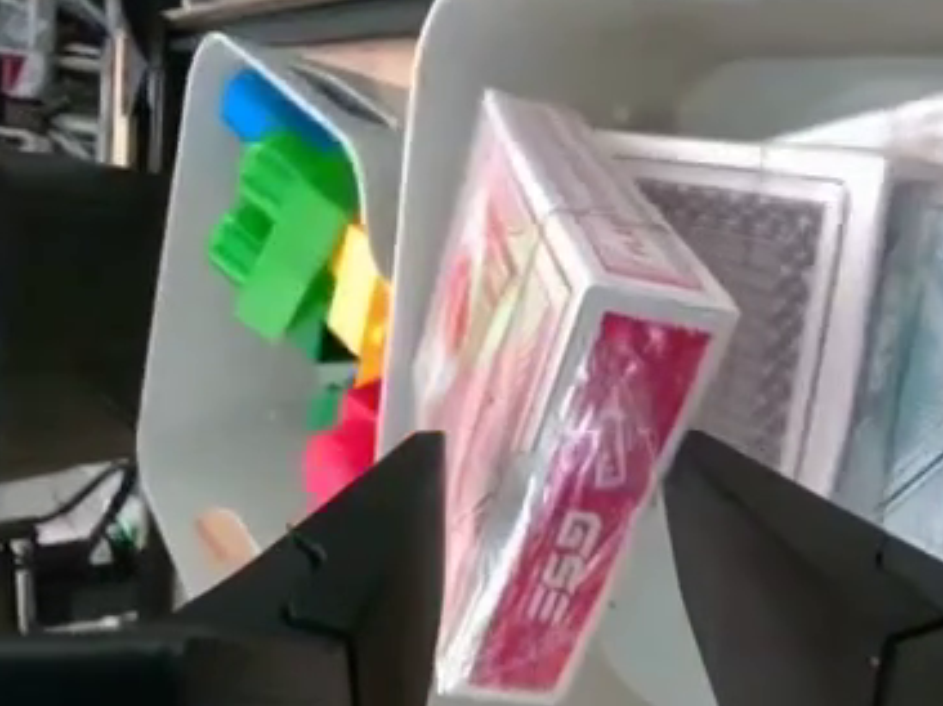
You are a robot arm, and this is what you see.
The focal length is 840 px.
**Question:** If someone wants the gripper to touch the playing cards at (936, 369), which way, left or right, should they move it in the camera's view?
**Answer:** Right

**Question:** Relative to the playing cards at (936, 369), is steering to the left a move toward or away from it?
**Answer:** Away from

